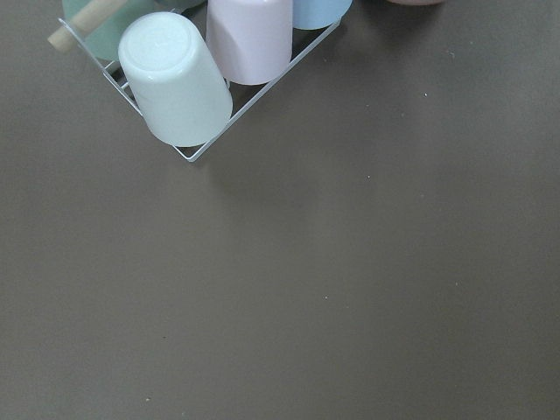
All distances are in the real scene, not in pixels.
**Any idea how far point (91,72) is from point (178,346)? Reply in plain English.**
A string stretched from point (91,72) to point (178,346) would measure 30.6 centimetres.

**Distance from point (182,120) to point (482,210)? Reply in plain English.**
The segment joining point (482,210) and point (182,120) has a length of 32.2 centimetres.

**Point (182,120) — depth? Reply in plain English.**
The distance between the camera and point (182,120) comes out to 31.2 centimetres.

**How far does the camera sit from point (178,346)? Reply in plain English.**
The depth at point (178,346) is 41.3 centimetres.

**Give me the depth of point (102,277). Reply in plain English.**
The distance from the camera to point (102,277) is 41.8 centimetres.

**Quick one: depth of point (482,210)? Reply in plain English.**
The camera sees point (482,210) at a depth of 43.4 centimetres.

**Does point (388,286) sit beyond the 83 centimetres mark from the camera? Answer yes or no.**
No

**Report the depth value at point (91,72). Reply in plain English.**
The depth of point (91,72) is 43.9 centimetres.

